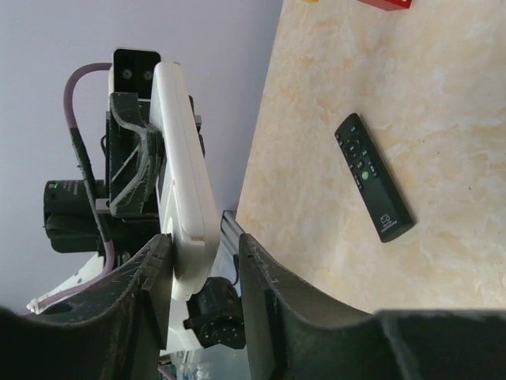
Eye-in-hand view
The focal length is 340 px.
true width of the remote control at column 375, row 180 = 0.035 m
